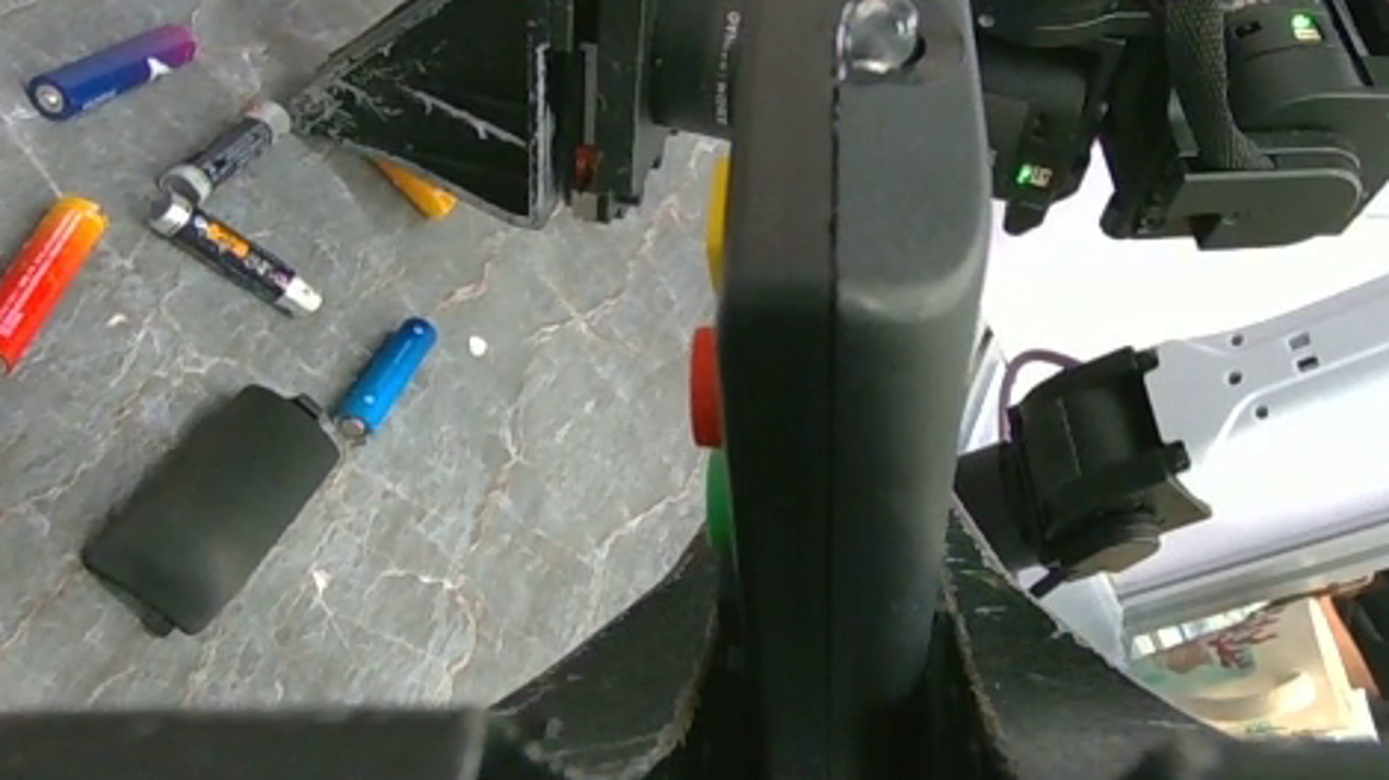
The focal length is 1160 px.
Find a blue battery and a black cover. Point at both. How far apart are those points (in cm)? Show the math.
Blue battery: pixel (143, 60), depth ≈ 26.9 cm
Black cover: pixel (202, 521), depth ≈ 24.5 cm
Gap across the image ≈ 10.8 cm
Depth gap = 26.9 - 24.5 = 2.4 cm
Distance = √(gap across the image² + depth gap²) = √(10.8² + 2.4²) = 11.1 cm
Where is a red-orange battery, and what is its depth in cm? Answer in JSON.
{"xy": [19, 305], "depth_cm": 22.4}
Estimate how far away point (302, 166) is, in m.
0.315
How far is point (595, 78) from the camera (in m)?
0.279
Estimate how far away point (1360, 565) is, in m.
0.842
